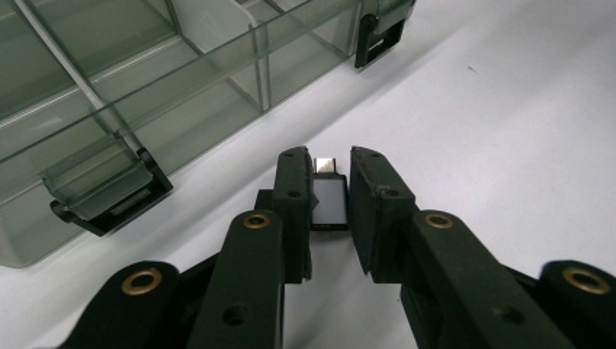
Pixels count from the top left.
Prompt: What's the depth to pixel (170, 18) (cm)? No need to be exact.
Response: 14cm

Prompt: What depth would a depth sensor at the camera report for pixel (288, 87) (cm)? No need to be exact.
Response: 13cm

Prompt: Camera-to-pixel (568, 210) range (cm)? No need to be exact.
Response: 12cm

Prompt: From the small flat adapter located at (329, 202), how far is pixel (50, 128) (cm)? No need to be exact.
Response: 11cm

